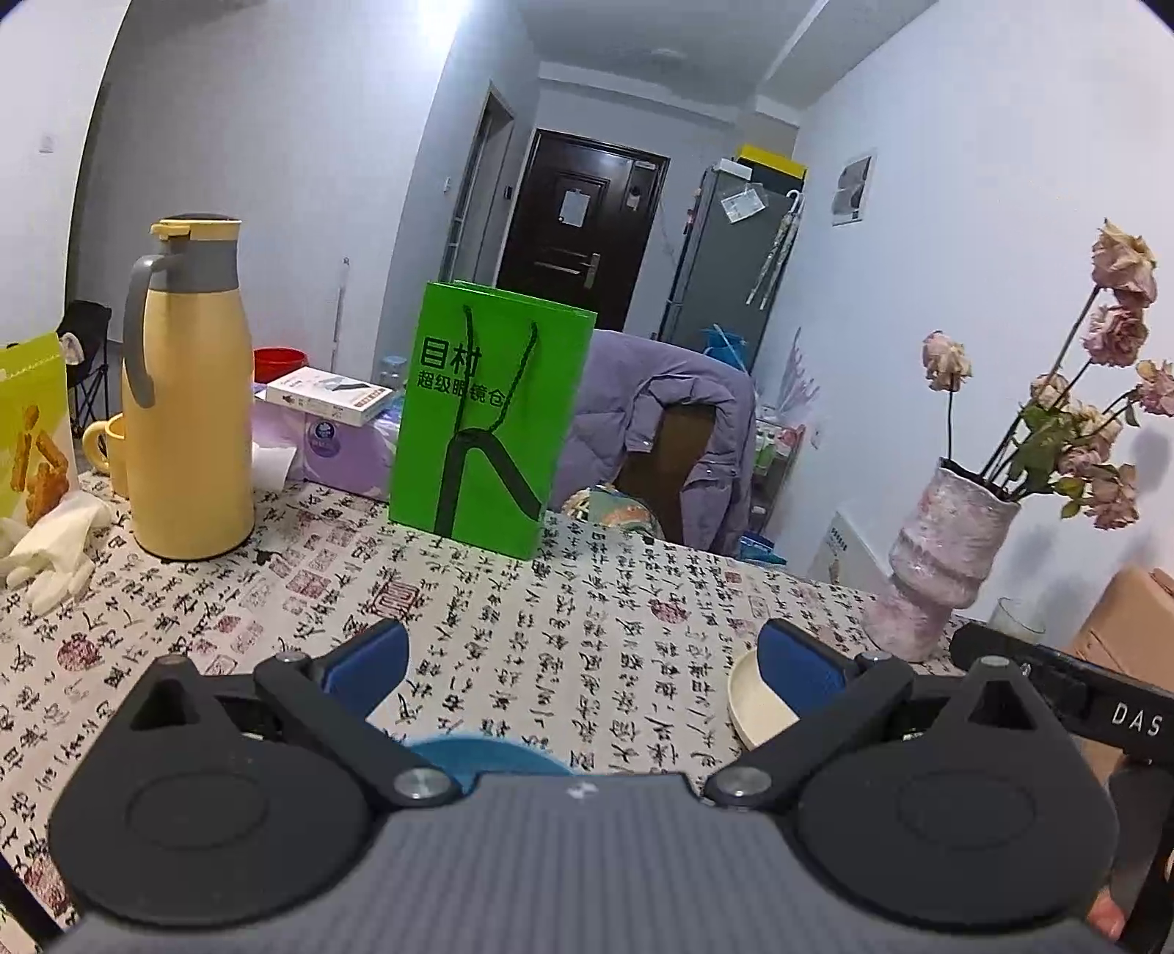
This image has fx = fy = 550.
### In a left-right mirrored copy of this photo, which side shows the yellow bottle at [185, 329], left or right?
right

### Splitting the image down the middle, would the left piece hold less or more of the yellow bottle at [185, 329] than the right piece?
more

